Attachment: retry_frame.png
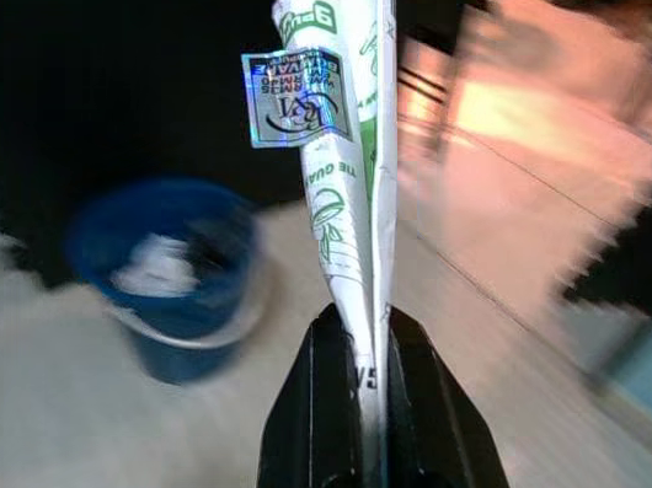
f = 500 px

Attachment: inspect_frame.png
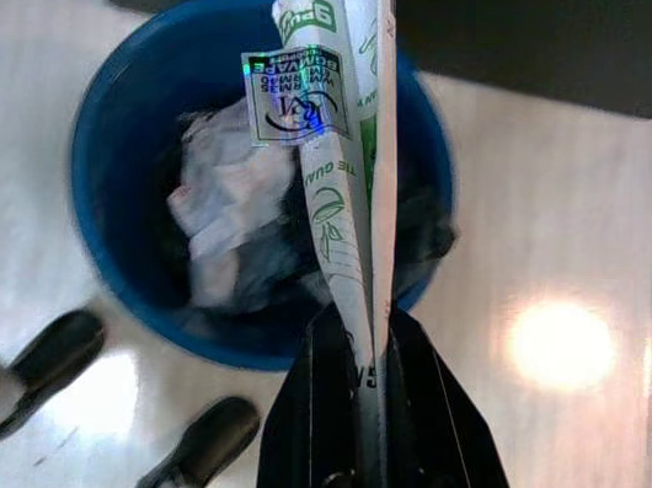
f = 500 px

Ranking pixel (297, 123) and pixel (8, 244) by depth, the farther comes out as pixel (8, 244).
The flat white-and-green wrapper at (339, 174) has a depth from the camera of 10 cm.
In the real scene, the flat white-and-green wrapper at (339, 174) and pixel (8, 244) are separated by 62 cm, point to point.
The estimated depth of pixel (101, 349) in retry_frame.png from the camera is 97 cm.
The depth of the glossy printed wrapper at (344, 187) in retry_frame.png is 10 cm.
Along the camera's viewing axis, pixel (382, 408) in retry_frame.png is 8 cm out.
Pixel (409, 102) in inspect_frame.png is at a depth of 41 cm.
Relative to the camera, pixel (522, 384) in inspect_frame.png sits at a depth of 69 cm.
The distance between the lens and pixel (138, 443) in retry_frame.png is 85 cm.
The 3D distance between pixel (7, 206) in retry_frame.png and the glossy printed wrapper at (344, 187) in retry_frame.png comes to 97 cm.
